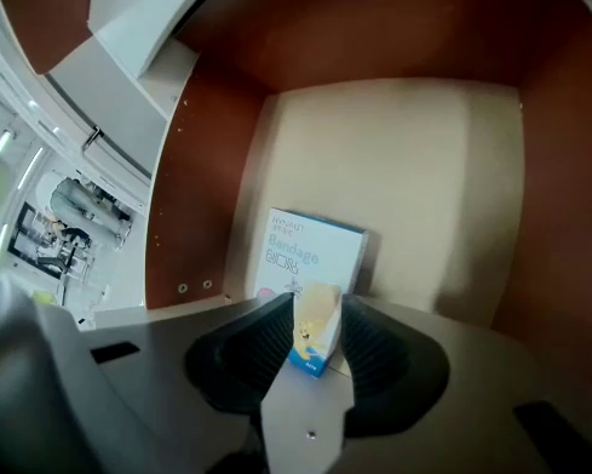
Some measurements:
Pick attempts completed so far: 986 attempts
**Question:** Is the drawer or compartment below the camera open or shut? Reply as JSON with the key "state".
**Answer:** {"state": "open"}

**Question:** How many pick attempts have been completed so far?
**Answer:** 986 attempts

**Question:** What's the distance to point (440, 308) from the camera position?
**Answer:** Around 11 centimetres.

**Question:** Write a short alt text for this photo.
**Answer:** A gripper with black fingers reaches towards a bandage box in a wooden compartment with reddish-brown sides.

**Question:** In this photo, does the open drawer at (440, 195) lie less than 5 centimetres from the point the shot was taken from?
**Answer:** No.

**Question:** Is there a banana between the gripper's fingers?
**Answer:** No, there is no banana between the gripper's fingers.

